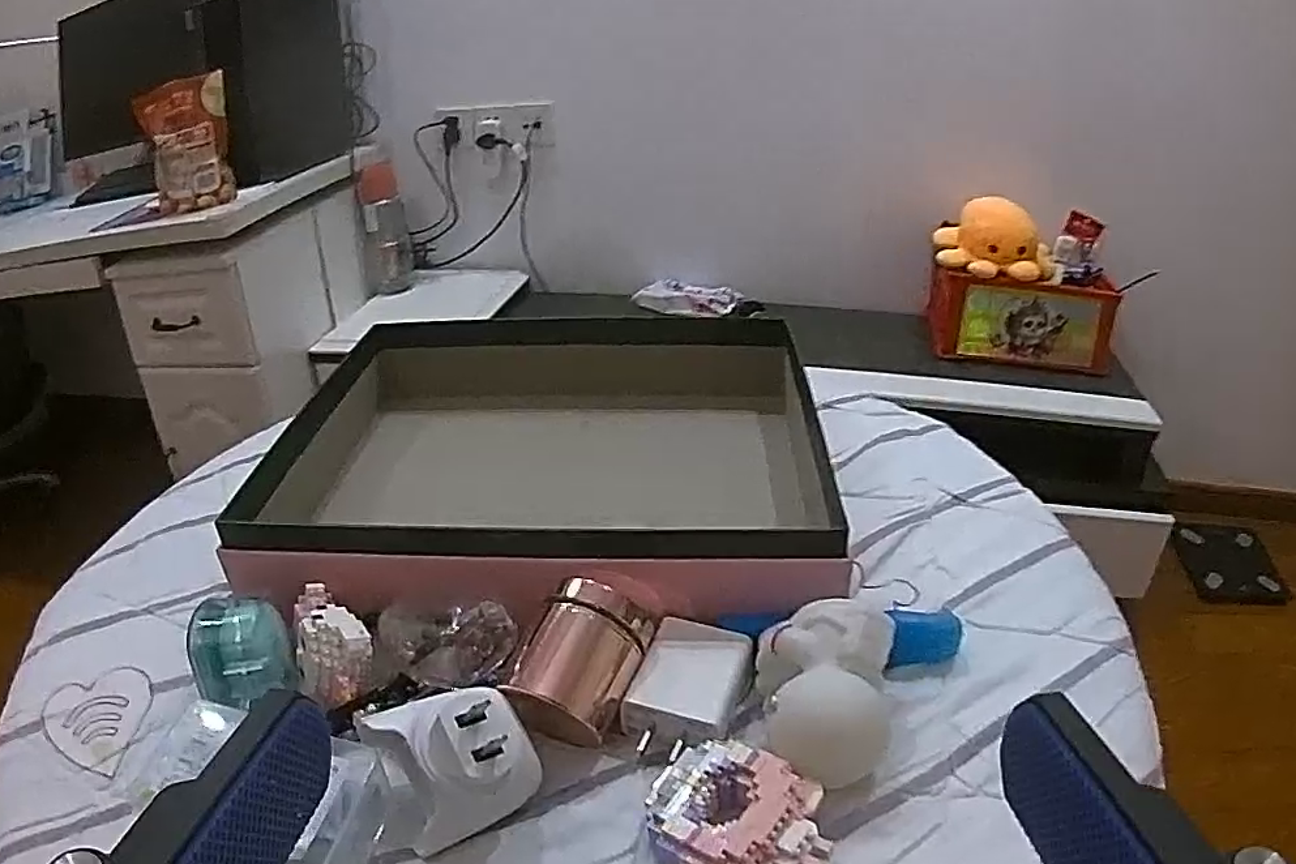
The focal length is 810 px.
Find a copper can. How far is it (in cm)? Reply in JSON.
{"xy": [569, 676], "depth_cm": 28.8}
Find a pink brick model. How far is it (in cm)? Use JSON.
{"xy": [728, 812], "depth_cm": 25.9}
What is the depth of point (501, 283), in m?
1.566
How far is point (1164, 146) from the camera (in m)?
1.247
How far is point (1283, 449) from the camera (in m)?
1.495
